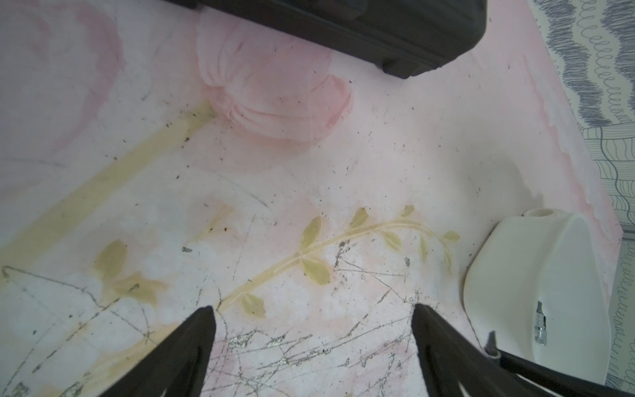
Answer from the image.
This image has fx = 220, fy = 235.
lateral offset of the box at column 536, row 275 from the gripper fingers (mm)? Answer: 198 mm to the right
How far forward of the tool tip is the box at column 536, row 275, along the tool axis (mm)? Answer: 83 mm
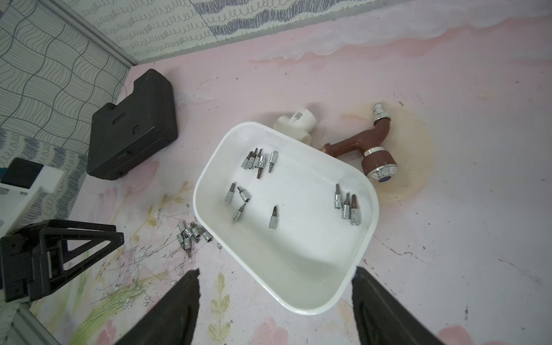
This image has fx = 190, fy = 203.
lateral offset of the brown tap from the gripper fingers (mm)? Answer: 117 mm to the right
How far forward of the tool tip is the brown tap, along the tool axis (mm)? Answer: 197 mm
